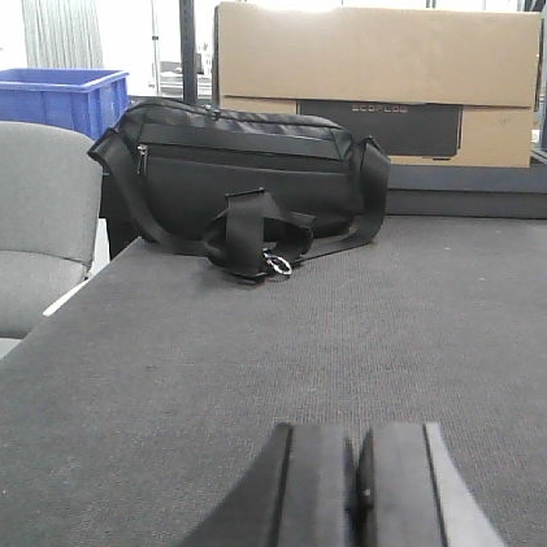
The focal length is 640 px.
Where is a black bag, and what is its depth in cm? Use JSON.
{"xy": [217, 185], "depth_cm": 75.9}
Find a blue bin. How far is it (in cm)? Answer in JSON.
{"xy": [83, 100], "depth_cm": 137.5}
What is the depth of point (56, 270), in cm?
111.9
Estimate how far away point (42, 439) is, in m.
0.390
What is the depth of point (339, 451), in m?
0.095
